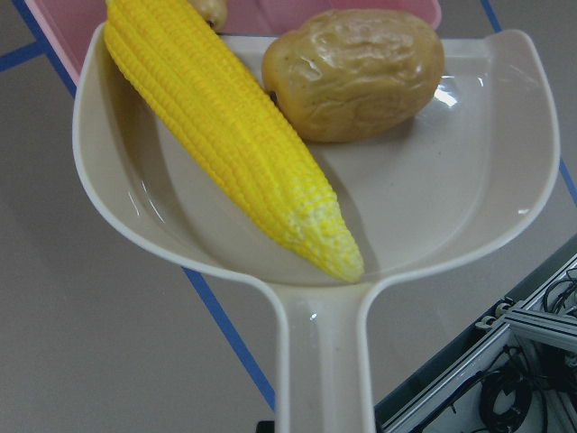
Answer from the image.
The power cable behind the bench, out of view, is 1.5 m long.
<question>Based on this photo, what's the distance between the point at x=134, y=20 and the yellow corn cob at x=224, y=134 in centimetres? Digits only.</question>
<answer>7.0</answer>
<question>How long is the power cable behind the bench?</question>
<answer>1.5 m</answer>
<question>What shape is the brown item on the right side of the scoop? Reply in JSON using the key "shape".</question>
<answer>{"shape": "rounded oval"}</answer>
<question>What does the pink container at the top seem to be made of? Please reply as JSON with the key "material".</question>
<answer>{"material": "plastic"}</answer>
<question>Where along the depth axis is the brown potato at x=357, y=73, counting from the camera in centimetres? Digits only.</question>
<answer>17.7</answer>
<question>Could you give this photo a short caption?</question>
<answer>Corn and potato in a pale scoop</answer>
